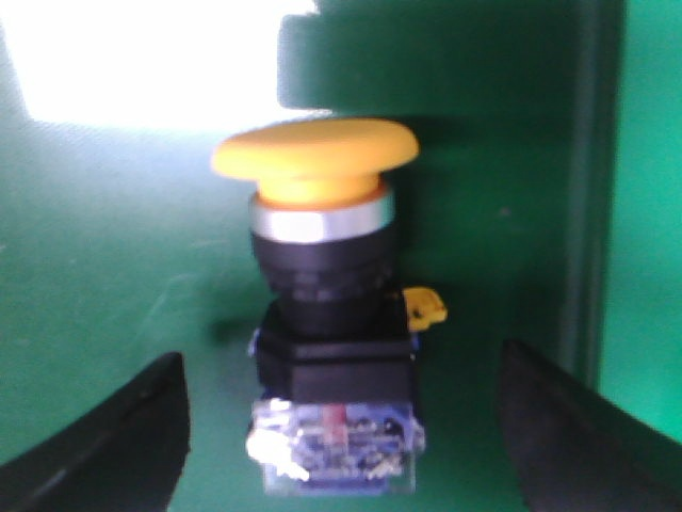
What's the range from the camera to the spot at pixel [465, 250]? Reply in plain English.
Around 5.0 in.
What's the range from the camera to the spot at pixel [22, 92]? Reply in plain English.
Around 4.7 in.
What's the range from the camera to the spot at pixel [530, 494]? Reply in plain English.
Around 4.0 in.
